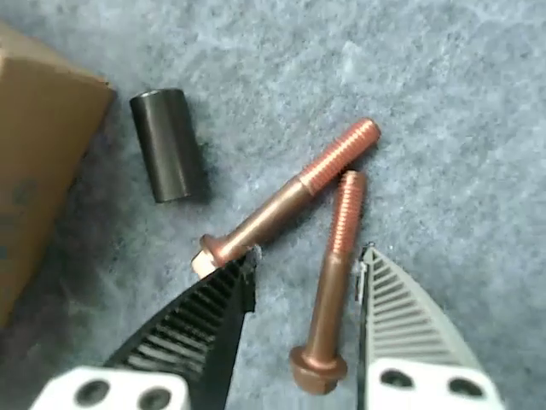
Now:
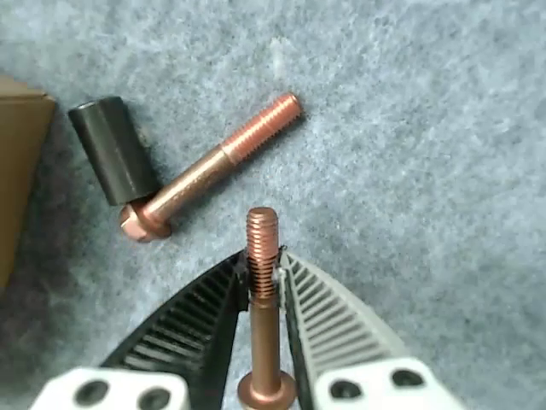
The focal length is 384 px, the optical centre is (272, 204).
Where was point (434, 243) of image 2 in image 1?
[495, 275]
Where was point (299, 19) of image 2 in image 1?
[372, 28]
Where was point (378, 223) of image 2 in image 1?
[435, 247]
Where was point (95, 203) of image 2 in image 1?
[136, 202]
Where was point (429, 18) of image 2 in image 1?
[501, 37]
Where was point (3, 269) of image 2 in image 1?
[26, 264]
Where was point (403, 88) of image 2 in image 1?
[471, 104]
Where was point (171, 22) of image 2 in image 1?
[244, 23]
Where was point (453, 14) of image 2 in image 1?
[525, 34]
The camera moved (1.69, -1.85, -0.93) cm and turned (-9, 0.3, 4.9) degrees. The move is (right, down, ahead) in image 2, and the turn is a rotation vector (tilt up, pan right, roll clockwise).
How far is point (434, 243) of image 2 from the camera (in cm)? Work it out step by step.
Match in image 1: (495, 275)
Lens distortion: small
Corrected for the turn = (495, 275) rotated by (9, -0.3, -4.9) degrees = (492, 195)
Shift in x = 492 - 434 = 58 px
Pixels from centre = 492 - 272 = 220 px
Depth = (focal length * move right - pixels from centre * move ahead) / shift = (384 * 1.69 - 220 * (-0.93)) / 58 = (648.96 - (-204.6)) / 58 = 853.56 / 58 = 14.7 cm
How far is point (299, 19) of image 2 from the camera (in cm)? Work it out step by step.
Match in image 1: (372, 28)
Lens distortion: small
Corrected for the turn = (372, 28) rotated by (9, -0.3, -4.9) degrees = (360, -60)
Shift in y = -60 - 19 = -79 px
Pixels from centre = -60 - 204 = -264 px
Depth = (focal length * move down - pixels from centre * move ahead) / shift = (384 * (-1.85) - (-264) * (-0.93)) / (-79) = (-710.4 - 245.52) / (-79) = -955.92 / (-79) = 12.1 cm
